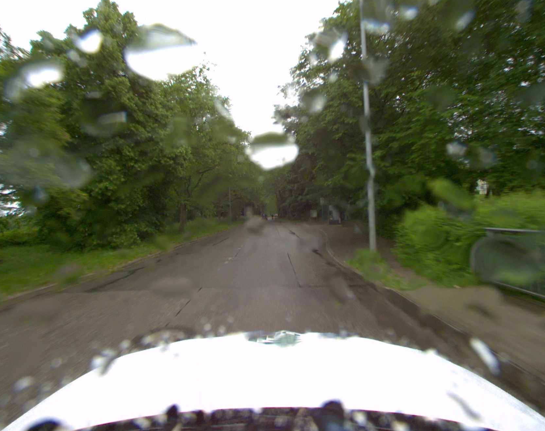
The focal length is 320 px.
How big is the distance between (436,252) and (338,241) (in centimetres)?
952

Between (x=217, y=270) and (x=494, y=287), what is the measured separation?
256 inches

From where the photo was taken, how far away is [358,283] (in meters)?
6.99

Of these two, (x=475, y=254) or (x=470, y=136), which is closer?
(x=475, y=254)

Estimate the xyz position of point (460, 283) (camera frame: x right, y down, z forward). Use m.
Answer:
(3.28, 1.16, 5.58)

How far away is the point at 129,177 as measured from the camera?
53.4 feet

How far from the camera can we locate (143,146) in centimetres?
1660

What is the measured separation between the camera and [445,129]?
34.4 feet

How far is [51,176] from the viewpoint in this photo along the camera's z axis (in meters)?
8.37

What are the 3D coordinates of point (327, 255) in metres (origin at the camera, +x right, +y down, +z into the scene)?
(2.07, 1.50, 12.18)

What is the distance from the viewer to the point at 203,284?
24.5 feet

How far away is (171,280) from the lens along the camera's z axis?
26.4ft

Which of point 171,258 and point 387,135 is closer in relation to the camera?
point 387,135

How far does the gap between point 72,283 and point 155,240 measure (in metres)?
10.0

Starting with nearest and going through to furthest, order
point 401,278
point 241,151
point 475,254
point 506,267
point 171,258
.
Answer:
point 506,267 → point 475,254 → point 401,278 → point 171,258 → point 241,151

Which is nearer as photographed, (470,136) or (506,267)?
(506,267)

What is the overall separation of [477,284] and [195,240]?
1713 centimetres

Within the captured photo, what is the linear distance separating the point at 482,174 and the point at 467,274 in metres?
6.57

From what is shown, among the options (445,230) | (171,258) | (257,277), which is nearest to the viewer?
(445,230)

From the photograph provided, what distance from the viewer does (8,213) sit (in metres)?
6.95

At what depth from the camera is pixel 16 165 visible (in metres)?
7.07

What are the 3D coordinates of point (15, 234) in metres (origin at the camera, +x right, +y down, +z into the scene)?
(-26.69, 1.90, 32.57)

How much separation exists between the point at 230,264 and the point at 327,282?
3848mm
